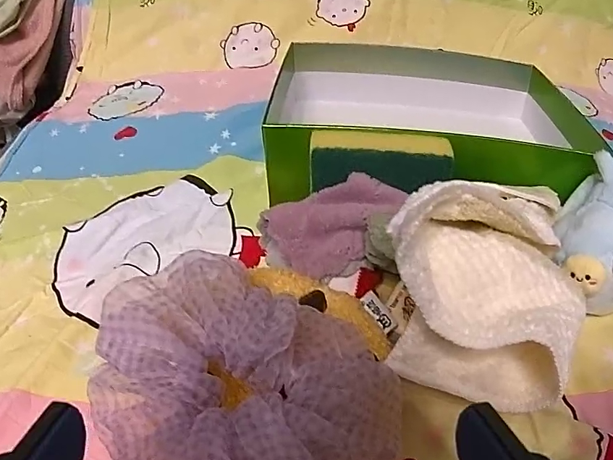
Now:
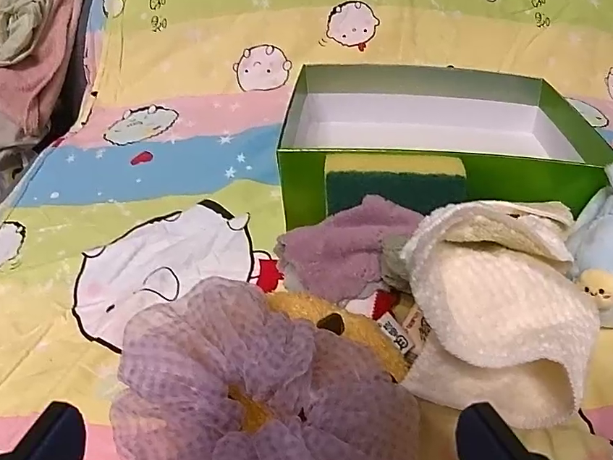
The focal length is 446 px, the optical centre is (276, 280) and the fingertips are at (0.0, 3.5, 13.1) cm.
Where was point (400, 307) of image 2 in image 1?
[383, 286]
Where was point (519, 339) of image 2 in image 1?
[505, 320]
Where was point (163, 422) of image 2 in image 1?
[141, 398]
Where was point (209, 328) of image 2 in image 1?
[189, 302]
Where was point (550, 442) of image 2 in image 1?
[533, 426]
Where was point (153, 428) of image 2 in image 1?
[130, 404]
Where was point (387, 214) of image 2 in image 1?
[372, 191]
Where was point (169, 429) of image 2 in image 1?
[147, 405]
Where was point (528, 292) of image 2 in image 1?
[514, 274]
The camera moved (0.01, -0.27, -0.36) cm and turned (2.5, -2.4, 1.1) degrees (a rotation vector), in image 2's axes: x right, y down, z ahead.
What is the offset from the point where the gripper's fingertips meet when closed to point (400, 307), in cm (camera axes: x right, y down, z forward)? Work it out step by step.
Same point in image 1: (383, 286)
Lens distortion: small
Without the rotation = (383, 286) rotated by (-2.5, 2.4, -1.1) degrees = (403, 303)
Shift in y = 303 − 307 = -4 px, too small to triangulate
Depth by eye ≈ 25.7 cm
Right of the camera ≈ 7.4 cm
Down from the camera ≈ 1.6 cm
Offset = (right, down, depth) − fingertips = (7.4, 1.6, 25.7) − (0.0, 3.5, 13.1) = (7.4, -1.9, 12.6) cm
Between the fingers? no
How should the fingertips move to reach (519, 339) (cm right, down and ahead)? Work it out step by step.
Same point in image 1: (505, 320)
Lens distortion: too large to triangulate
Depth by eye ≈ 16.1 cm
Right of the camera ≈ 9.9 cm
Down from the camera ≈ 2.4 cm
Offset = (right, down, depth) − fingertips = (9.9, 2.4, 16.1) − (0.0, 3.5, 13.1) = (9.9, -1.1, 3.0) cm
Between the fingers? no
